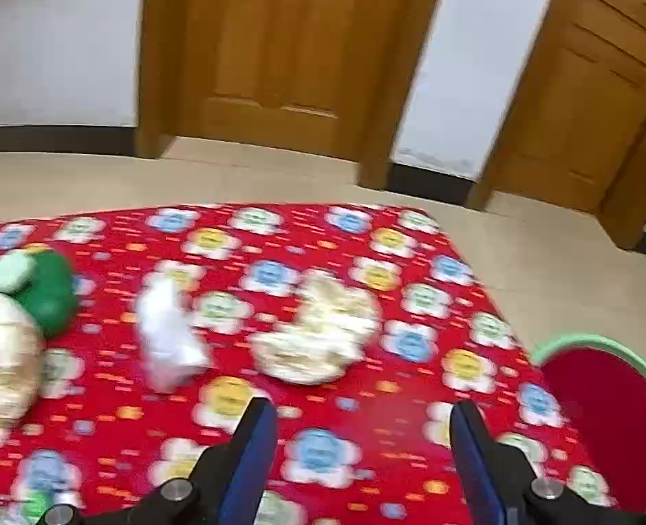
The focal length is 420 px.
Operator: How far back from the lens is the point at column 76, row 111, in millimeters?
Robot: 1400 mm
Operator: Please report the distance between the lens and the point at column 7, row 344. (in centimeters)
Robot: 17.5 cm
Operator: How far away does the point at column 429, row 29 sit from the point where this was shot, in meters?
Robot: 1.205 m
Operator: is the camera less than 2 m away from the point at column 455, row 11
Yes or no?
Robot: yes
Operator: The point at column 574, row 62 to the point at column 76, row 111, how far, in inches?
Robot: 79.4 in
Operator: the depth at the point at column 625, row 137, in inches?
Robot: 63.2 in
